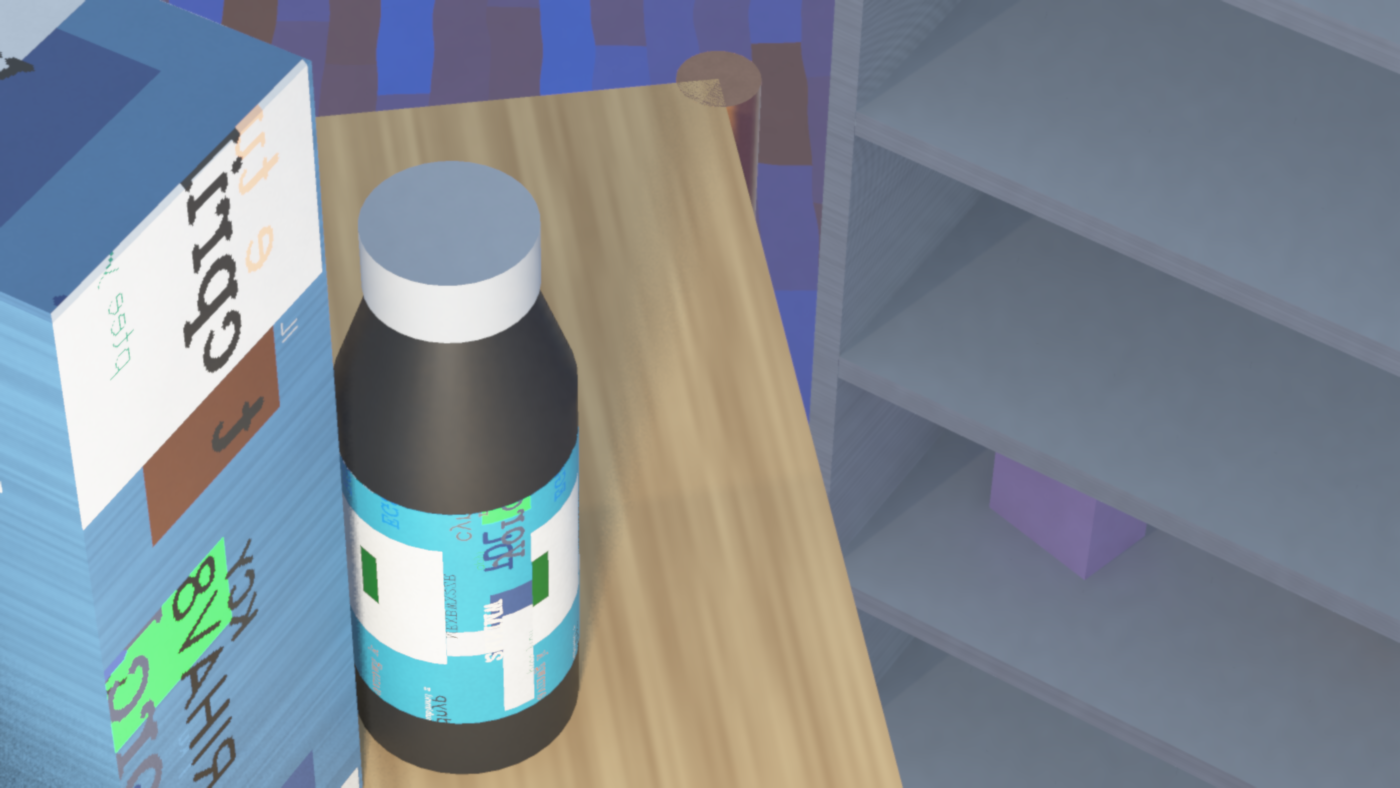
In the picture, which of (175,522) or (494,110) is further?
(494,110)

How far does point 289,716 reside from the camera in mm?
637

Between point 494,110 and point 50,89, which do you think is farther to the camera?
point 494,110

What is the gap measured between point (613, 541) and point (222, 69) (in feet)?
0.649

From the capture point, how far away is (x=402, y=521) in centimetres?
63.7

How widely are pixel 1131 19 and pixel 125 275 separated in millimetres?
1401

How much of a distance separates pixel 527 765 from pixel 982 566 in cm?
141.2

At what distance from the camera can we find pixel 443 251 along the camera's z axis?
608 mm

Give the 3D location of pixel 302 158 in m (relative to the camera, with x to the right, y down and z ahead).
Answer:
(-0.060, -0.036, 0.563)

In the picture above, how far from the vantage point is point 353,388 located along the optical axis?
628mm

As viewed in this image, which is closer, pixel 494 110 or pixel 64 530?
pixel 64 530

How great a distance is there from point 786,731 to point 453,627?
0.074m

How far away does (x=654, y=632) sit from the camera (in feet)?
2.326

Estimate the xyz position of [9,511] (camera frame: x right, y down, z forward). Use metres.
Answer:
(-0.102, 0.017, 0.552)

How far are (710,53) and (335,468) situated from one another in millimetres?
236

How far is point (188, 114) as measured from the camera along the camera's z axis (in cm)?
54.4

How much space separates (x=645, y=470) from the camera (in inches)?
29.06

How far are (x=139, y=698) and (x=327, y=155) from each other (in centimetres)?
23.9

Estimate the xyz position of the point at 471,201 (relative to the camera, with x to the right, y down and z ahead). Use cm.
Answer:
(-3.8, -3.2, 61.7)

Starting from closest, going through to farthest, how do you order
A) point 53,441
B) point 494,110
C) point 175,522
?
point 53,441, point 175,522, point 494,110

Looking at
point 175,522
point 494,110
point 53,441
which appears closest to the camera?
point 53,441

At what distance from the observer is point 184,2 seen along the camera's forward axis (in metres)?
2.697

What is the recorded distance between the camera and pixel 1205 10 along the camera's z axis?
189.1cm
